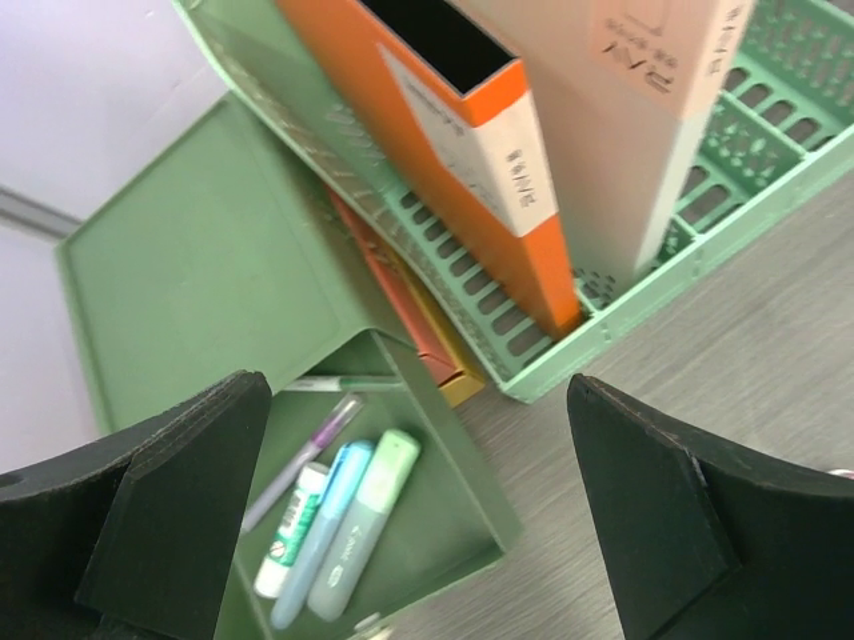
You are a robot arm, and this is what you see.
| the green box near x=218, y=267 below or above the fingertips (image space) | above |
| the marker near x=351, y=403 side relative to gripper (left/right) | left |
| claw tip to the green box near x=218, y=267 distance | 20.8 centimeters |
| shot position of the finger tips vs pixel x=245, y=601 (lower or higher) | higher |
